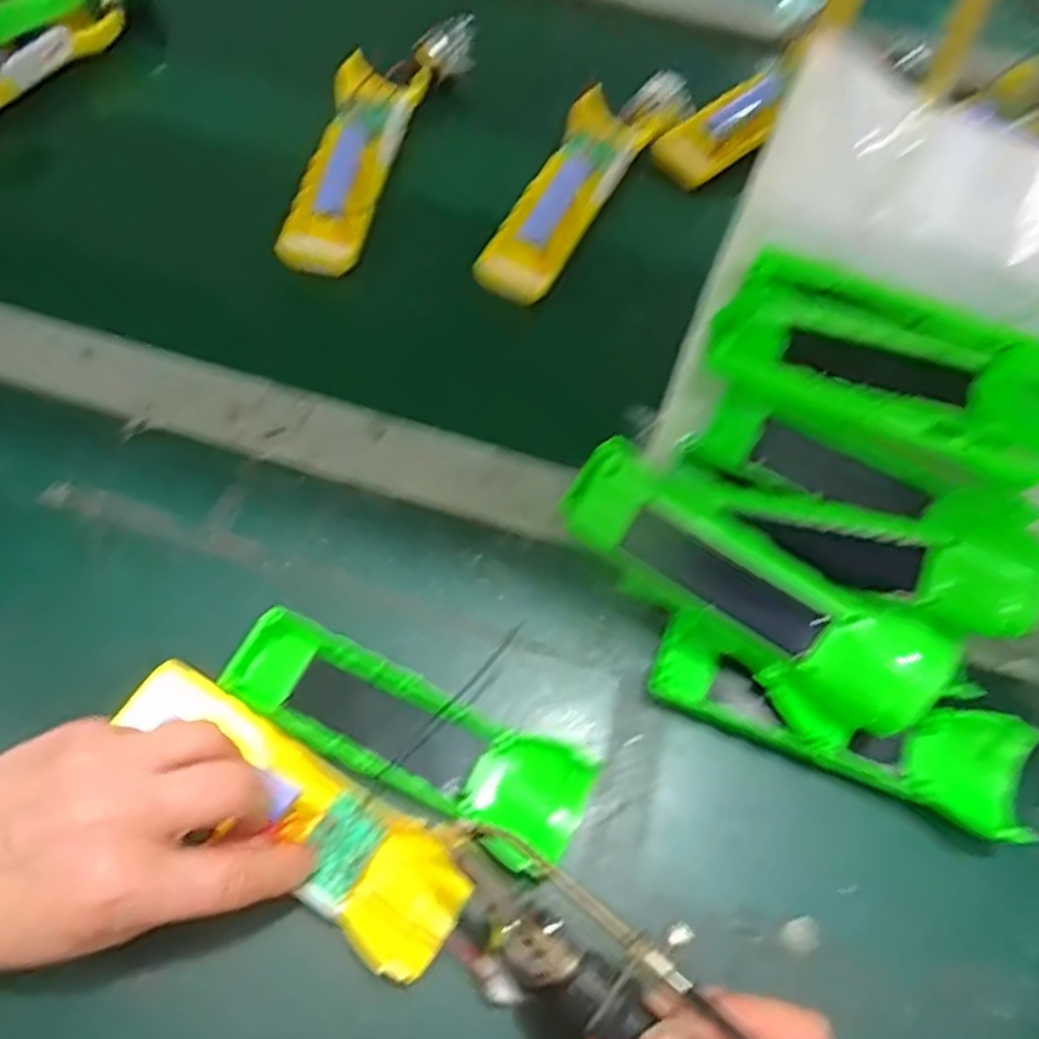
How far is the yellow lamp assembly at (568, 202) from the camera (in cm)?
50.8
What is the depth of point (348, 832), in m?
0.318
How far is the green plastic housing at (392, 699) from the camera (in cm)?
35.2
